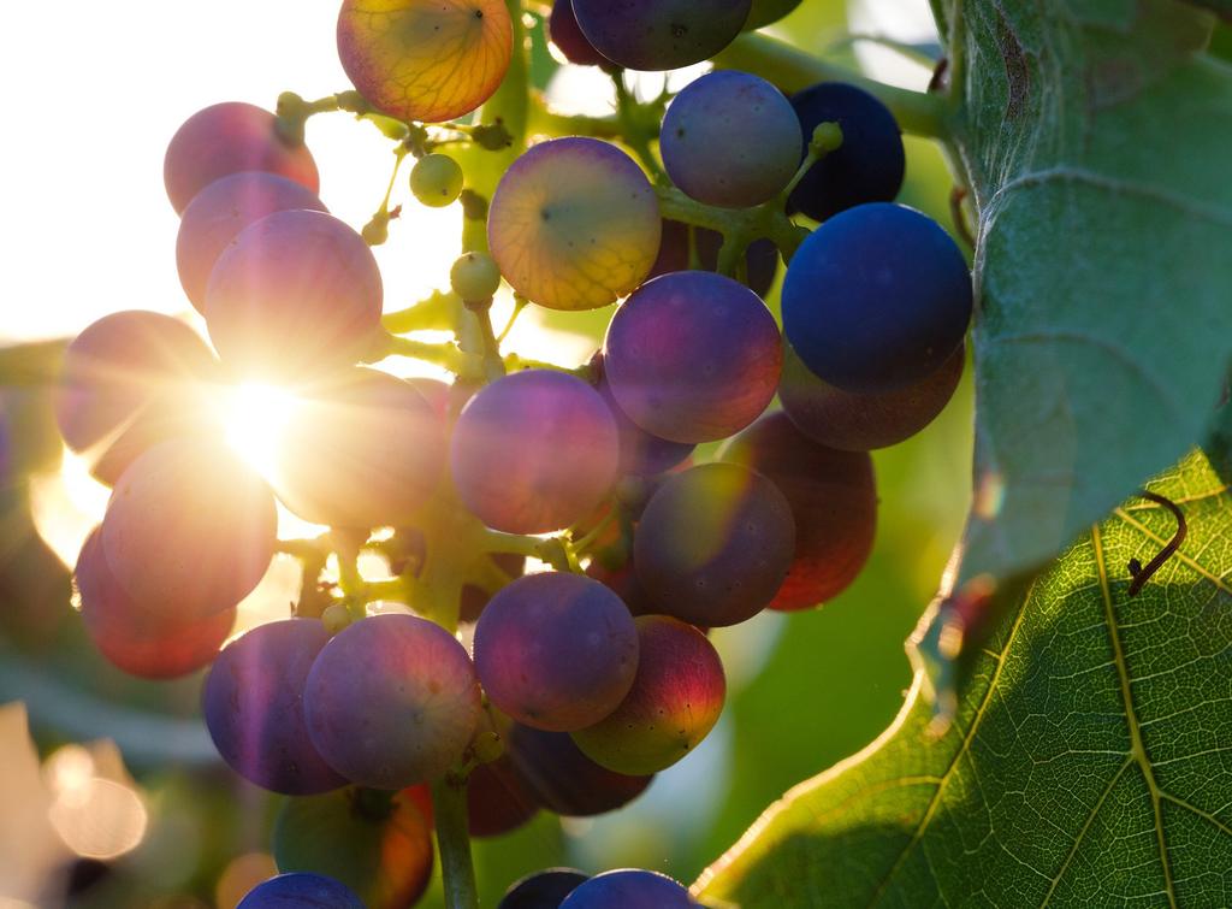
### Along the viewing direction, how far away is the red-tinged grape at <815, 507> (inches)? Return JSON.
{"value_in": 6.7}

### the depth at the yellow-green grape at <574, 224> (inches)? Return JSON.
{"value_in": 6.0}

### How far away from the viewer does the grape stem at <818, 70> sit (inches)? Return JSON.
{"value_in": 7.1}

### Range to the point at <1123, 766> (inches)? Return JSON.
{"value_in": 6.4}

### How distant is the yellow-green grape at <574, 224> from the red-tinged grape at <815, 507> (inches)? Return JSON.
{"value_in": 1.4}

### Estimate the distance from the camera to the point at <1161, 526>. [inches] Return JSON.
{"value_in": 6.3}

